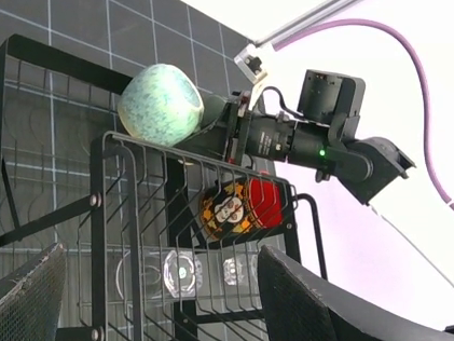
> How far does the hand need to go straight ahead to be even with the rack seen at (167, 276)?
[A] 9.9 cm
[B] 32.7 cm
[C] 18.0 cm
C
